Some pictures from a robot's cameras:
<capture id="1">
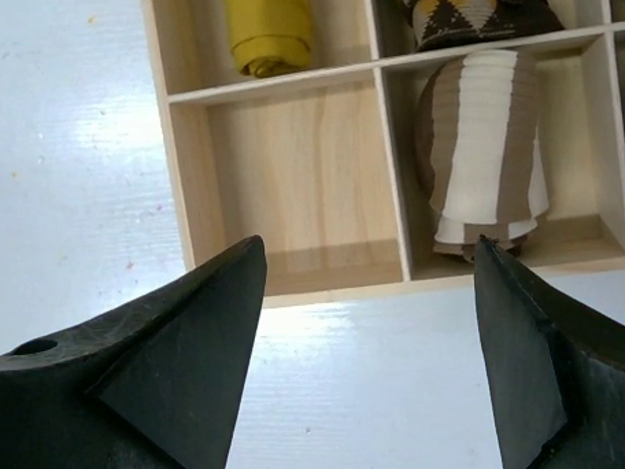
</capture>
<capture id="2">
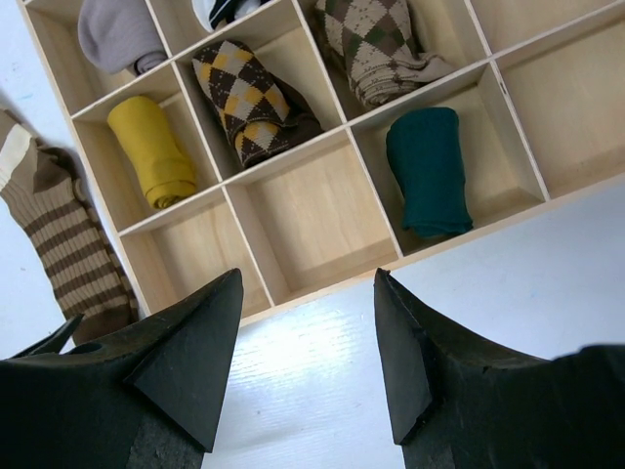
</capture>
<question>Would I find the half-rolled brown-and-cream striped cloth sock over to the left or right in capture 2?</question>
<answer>left</answer>
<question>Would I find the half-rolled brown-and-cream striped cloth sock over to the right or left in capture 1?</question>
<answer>right</answer>
